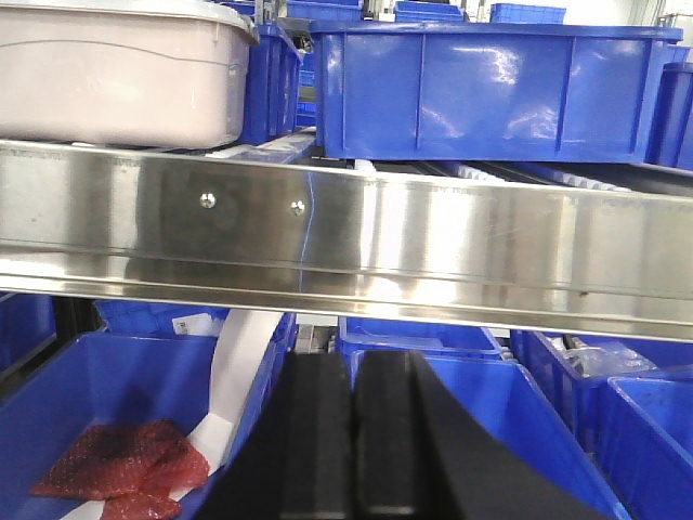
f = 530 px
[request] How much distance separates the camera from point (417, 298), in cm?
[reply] Close to 35.9 cm.
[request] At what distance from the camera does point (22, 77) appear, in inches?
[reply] 21.0 in from the camera.
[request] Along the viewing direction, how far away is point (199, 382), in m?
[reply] 0.933 m from the camera.
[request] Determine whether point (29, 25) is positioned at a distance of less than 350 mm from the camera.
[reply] no
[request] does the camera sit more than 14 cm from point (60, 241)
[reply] yes
